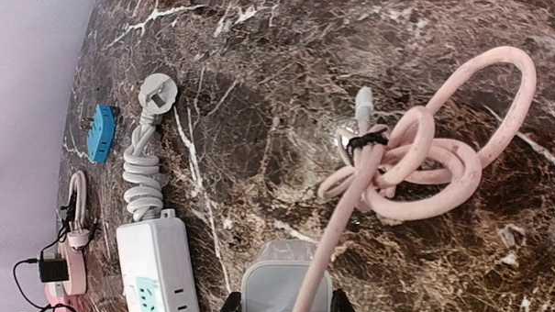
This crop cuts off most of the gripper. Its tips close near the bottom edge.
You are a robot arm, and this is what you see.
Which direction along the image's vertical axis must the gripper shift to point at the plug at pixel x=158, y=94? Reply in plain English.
Move up in the image.
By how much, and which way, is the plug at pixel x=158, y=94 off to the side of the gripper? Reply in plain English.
10.3 centimeters to the left.
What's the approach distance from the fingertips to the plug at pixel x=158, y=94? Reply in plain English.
16.7 centimeters from the fingertips.
